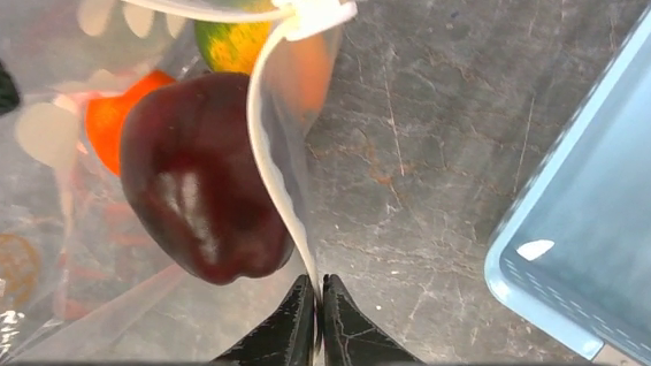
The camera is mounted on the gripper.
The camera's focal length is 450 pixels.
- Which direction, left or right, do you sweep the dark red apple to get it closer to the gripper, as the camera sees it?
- Right.
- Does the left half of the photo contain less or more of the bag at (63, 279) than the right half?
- More.
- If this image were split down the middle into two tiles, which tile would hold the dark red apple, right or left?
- Left.
